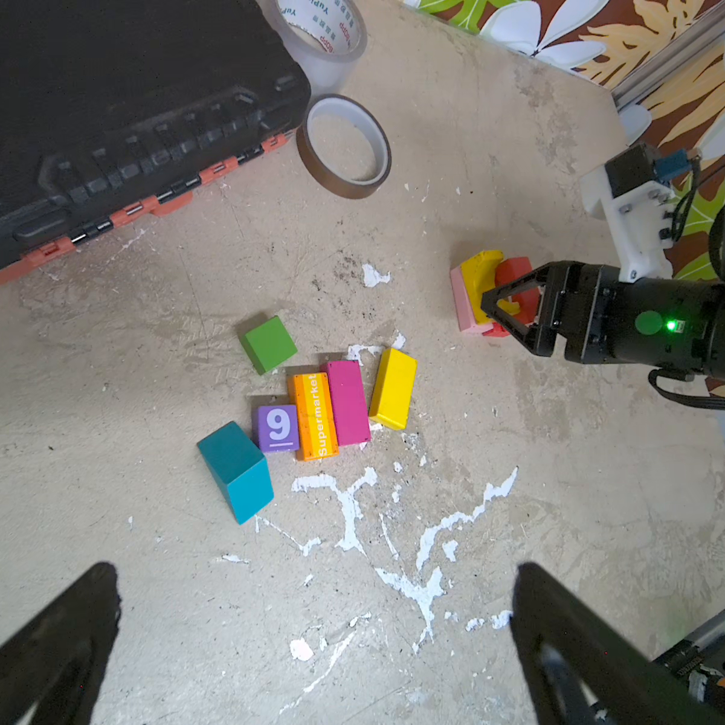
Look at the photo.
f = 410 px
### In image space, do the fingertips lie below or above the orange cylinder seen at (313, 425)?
below

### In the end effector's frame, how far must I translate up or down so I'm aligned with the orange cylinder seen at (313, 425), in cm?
down 8.5 cm

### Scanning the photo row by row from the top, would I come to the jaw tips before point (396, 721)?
yes

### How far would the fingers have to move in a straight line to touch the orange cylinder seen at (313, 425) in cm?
20.0 cm

